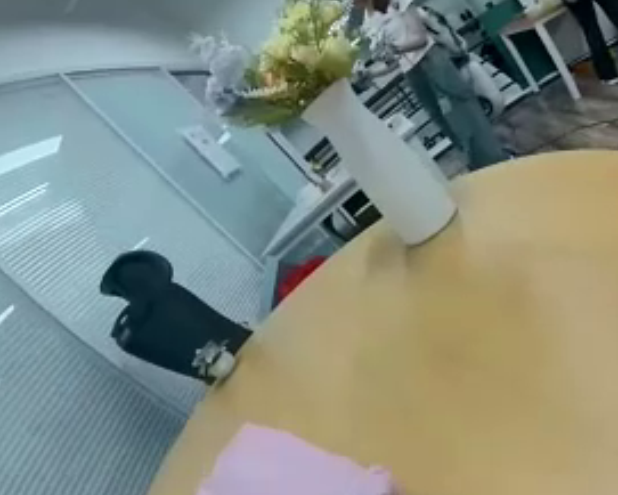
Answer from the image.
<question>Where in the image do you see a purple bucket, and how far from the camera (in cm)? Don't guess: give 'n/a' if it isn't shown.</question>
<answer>n/a</answer>
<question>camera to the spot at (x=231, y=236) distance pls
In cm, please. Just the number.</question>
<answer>217</answer>
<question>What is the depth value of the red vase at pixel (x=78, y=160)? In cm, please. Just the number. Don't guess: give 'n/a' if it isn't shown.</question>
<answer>n/a</answer>
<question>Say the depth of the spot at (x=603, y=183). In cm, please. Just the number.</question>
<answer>26</answer>
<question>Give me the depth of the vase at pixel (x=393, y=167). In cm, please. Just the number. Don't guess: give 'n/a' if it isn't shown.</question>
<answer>44</answer>
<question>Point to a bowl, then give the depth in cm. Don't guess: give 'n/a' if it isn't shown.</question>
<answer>n/a</answer>
